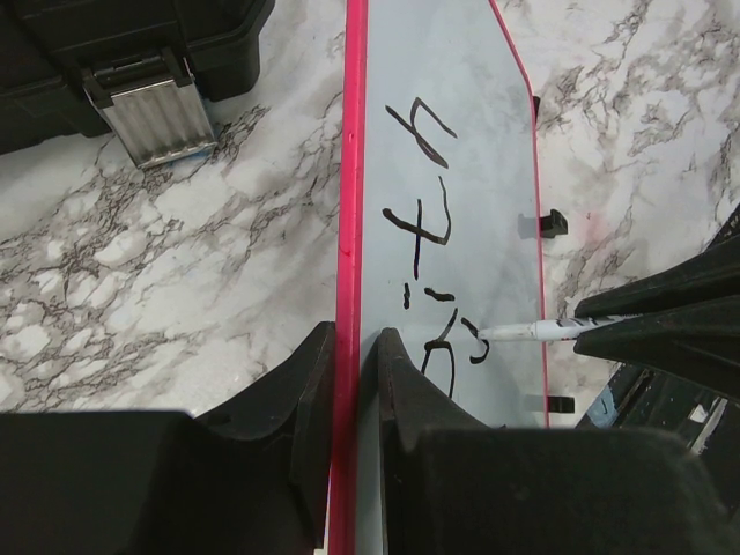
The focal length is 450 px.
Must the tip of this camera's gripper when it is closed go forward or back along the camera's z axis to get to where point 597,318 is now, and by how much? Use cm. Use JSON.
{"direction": "forward", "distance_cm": 5.2}

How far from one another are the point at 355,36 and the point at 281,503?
0.470 ft

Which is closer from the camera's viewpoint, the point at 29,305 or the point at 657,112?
the point at 29,305

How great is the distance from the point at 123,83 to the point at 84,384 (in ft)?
0.691

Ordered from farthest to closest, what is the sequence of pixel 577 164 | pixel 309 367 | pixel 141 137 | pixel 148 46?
pixel 577 164 > pixel 141 137 > pixel 148 46 > pixel 309 367

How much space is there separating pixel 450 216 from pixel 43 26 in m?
0.233

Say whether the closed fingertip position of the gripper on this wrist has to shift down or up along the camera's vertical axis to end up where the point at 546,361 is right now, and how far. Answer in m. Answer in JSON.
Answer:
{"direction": "down", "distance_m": 0.048}

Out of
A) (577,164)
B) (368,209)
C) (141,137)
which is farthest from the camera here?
(577,164)

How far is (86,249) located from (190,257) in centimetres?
7.7

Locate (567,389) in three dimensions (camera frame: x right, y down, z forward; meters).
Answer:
(0.165, 0.090, 0.383)

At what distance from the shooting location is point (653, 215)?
426mm

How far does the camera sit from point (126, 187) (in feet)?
1.162

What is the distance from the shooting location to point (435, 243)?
0.627ft

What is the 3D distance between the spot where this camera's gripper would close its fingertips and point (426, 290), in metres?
0.044

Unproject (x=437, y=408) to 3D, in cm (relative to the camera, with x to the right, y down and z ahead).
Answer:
(1.2, 2.3, 8.2)

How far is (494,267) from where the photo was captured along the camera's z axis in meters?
0.258

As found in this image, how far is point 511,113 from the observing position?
0.331m

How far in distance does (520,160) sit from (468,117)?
11.6cm

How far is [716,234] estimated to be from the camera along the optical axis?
433mm

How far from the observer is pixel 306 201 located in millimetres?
374

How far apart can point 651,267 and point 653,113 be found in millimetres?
159

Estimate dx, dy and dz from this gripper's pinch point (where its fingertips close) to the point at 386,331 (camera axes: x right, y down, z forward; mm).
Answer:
(10, -4, -12)

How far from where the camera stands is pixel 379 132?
0.157 metres

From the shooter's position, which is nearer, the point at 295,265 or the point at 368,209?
the point at 368,209

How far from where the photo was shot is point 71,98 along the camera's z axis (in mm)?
267

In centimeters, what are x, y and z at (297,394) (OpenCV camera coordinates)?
(-1.5, 2.2, 8.8)

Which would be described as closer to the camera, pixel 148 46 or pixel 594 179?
pixel 148 46
